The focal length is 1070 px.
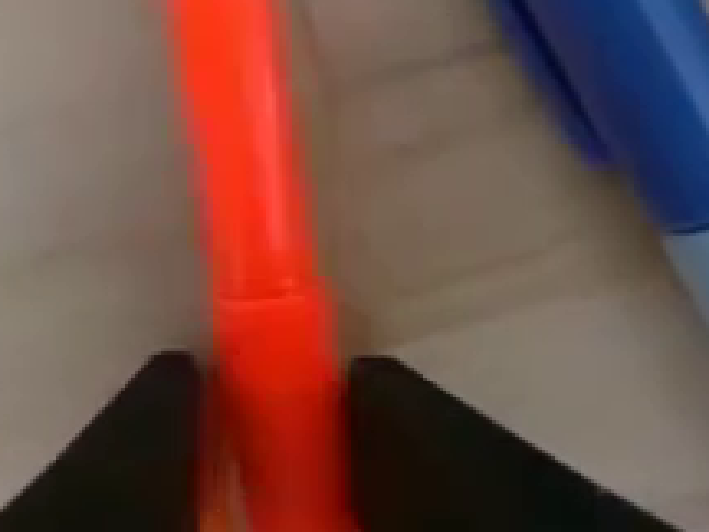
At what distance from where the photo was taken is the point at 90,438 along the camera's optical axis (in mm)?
81

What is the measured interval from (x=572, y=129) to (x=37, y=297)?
0.167ft

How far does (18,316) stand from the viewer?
97 mm

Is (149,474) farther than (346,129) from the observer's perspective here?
No

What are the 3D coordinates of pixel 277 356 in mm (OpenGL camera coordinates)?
(-7, -8, -92)

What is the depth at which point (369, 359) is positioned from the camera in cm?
10.2

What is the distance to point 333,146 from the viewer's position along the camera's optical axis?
97mm

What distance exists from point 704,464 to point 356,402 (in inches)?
1.31

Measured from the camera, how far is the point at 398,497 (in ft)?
0.29

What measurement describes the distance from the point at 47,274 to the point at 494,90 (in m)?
0.04

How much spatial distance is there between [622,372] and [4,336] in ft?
0.19

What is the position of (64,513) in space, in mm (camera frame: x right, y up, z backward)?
(-19, -16, -68)

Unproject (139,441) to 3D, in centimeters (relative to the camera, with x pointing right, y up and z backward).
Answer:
(-1.7, -1.4, -8.1)

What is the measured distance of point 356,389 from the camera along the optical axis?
0.10 metres

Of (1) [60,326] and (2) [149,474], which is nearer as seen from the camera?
(2) [149,474]

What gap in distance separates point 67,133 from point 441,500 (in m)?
0.05

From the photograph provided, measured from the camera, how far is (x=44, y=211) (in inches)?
3.76

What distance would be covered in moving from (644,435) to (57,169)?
0.06 m

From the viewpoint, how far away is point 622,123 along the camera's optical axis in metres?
0.09

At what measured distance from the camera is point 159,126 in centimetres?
9.5
